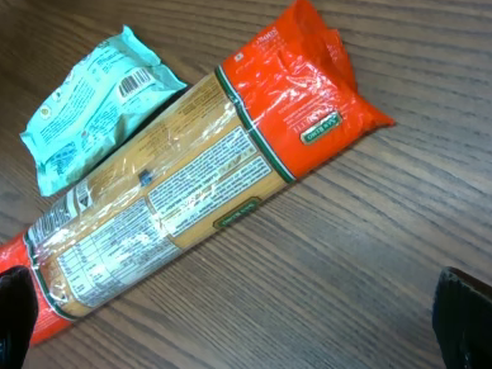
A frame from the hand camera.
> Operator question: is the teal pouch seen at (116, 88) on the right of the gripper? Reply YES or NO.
NO
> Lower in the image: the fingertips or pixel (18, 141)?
the fingertips
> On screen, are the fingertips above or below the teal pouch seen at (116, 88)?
below
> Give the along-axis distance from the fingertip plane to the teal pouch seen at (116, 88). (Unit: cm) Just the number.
21.0
